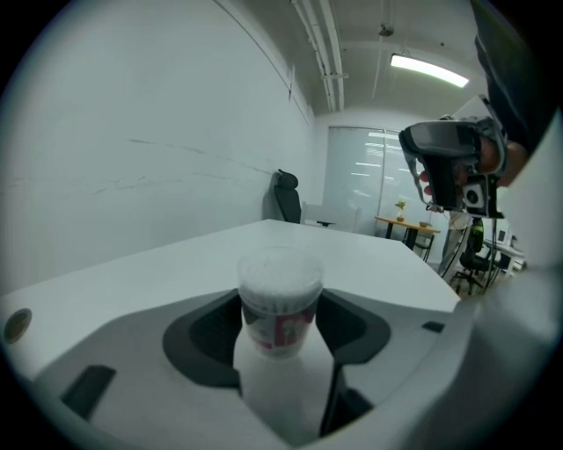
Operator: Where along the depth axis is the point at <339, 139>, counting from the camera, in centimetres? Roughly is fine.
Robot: 214
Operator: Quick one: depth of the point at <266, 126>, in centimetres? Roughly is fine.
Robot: 91
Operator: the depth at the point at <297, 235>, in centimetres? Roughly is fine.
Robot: 44
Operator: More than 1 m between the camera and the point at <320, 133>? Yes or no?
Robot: Yes.
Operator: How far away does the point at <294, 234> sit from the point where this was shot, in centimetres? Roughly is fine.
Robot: 44
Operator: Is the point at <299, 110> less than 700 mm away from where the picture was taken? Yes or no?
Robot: No.
